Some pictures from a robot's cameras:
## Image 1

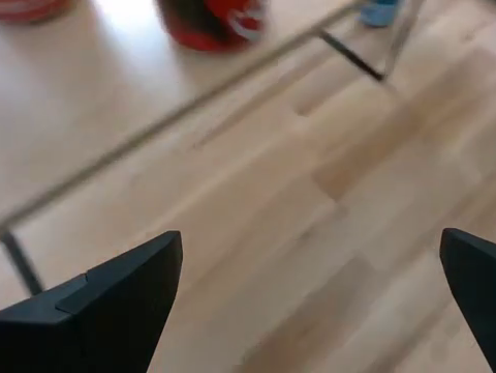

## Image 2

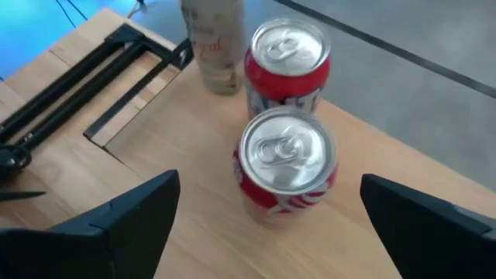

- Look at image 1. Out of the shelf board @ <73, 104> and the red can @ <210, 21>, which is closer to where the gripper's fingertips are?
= red can
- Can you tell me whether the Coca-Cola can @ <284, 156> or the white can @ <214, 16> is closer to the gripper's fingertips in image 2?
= Coca-Cola can
